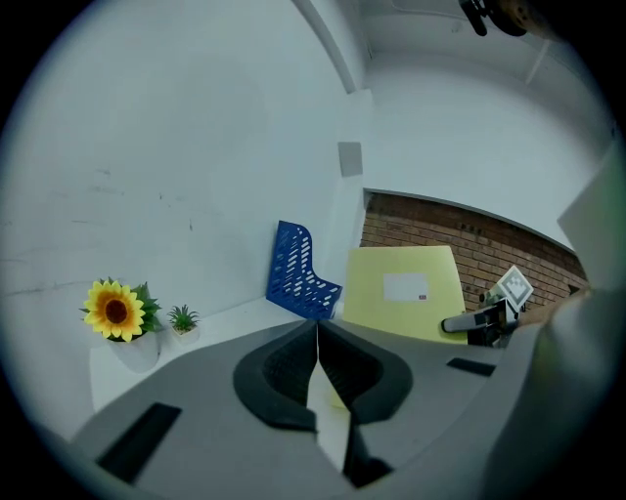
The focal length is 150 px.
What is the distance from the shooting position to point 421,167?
0.736 metres

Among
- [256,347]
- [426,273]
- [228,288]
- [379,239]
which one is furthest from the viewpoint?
[379,239]

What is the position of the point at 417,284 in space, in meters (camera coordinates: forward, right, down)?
(0.242, 0.196, 0.066)

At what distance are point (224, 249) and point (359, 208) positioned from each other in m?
0.855

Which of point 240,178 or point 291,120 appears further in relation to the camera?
point 291,120

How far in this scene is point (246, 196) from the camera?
0.398m

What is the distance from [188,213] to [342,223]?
837 millimetres

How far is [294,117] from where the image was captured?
0.454 m

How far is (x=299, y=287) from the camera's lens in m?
0.481

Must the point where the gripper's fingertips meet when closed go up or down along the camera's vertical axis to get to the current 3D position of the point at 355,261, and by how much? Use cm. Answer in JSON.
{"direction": "up", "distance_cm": 2.9}

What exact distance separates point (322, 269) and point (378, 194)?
70.0cm

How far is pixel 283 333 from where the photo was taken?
82mm

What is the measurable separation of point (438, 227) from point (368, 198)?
54.9 cm

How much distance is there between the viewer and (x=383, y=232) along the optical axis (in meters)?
1.022

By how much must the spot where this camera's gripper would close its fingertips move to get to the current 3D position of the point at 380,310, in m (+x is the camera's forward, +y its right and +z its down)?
(0.137, 0.117, 0.058)

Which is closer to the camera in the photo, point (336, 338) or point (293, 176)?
point (336, 338)

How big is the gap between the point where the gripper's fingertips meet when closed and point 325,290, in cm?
34.9

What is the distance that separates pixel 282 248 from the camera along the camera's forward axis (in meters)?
0.506

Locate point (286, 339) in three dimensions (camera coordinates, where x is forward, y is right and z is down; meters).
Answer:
(0.076, -0.015, 0.051)

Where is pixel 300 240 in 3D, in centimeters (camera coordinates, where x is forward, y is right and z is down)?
(52.6, -4.5, -3.3)

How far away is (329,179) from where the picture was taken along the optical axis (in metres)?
0.799

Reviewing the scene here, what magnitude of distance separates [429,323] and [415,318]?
29 mm

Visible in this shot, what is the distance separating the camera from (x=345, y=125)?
0.787 metres

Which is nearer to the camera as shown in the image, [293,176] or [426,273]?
[426,273]

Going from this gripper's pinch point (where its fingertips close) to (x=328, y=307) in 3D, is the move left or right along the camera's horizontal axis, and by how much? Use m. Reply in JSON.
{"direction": "right", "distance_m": 0.039}

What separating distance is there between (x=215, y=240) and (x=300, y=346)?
0.373 meters

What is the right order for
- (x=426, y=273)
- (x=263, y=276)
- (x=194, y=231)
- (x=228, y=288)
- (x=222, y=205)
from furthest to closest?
(x=263, y=276) → (x=228, y=288) → (x=222, y=205) → (x=194, y=231) → (x=426, y=273)
